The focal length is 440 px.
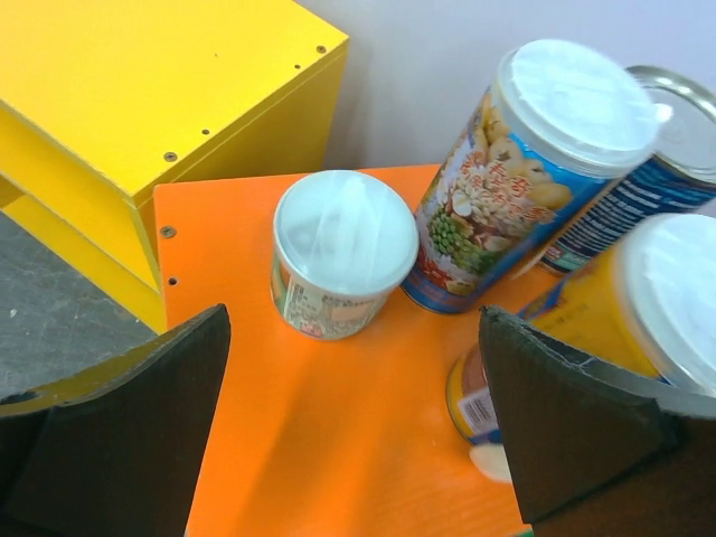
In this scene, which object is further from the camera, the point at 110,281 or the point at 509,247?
the point at 110,281

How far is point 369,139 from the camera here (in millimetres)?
533

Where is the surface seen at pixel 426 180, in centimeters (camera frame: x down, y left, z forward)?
(-6.5, -5.0, 32.0)

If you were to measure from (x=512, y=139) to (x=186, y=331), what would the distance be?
0.424 ft

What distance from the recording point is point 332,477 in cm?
21.2

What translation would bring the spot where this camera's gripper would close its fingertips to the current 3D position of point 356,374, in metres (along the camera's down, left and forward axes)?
(0.040, -0.001, 0.090)

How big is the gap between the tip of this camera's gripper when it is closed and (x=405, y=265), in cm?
5.7

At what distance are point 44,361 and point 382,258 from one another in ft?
1.69

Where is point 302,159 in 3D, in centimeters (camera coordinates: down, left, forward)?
(-11.6, 5.8, 45.9)

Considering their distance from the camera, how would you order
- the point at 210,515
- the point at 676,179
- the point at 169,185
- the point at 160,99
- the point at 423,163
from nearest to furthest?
the point at 210,515 → the point at 676,179 → the point at 169,185 → the point at 160,99 → the point at 423,163

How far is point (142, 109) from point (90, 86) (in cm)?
3.8

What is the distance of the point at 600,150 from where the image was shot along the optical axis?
0.15m

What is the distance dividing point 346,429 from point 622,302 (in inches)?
5.78

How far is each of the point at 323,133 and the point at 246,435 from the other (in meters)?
0.34

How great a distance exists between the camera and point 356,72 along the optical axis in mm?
472

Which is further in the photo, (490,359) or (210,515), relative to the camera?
(210,515)

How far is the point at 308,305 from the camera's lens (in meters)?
0.21

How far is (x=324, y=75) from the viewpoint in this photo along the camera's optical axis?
38.1 cm

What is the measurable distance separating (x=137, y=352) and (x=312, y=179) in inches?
4.97

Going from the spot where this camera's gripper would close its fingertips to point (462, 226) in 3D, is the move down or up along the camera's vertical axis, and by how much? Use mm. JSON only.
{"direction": "up", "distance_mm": 37}

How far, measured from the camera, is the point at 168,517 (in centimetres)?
10.2

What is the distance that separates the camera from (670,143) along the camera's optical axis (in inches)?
8.84

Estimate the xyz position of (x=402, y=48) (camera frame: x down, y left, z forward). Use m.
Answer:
(-0.222, -0.045, 0.436)

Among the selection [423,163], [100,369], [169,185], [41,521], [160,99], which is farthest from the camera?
[423,163]

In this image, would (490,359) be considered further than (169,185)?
No

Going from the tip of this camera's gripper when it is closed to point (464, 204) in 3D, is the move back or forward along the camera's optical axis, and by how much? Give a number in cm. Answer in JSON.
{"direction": "forward", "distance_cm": 4.6}

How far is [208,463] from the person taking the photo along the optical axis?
0.20 m
